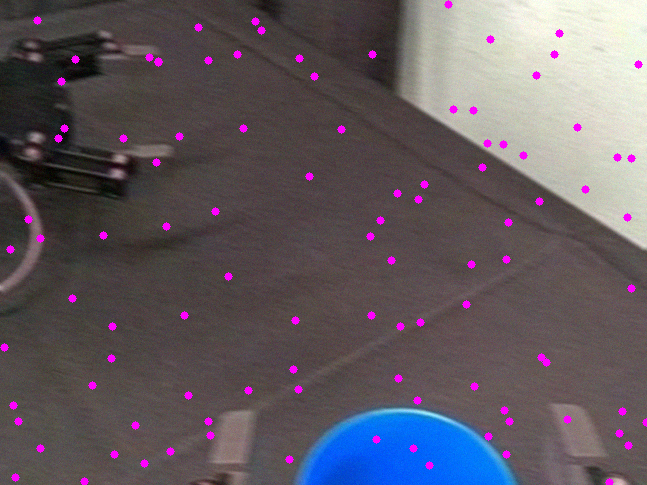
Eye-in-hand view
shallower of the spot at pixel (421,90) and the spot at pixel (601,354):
The spot at pixel (601,354)
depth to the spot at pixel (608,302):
16.2 in
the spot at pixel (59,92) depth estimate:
15.0 in
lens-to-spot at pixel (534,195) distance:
19.7 in
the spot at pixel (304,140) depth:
22.2 in
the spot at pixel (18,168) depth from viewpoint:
14.5 in
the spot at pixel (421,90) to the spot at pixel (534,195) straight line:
22.6 in
